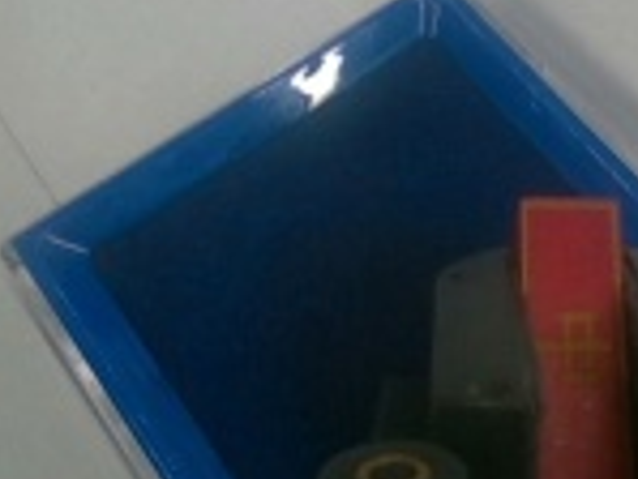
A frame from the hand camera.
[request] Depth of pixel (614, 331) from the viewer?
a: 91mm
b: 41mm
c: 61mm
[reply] a
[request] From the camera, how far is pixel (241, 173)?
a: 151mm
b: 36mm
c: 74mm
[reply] a
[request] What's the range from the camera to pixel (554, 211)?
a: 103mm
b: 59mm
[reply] a
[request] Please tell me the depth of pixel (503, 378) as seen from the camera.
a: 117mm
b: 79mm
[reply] b
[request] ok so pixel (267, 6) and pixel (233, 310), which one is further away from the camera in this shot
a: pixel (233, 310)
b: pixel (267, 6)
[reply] b
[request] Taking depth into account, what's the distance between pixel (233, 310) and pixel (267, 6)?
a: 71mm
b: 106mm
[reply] a
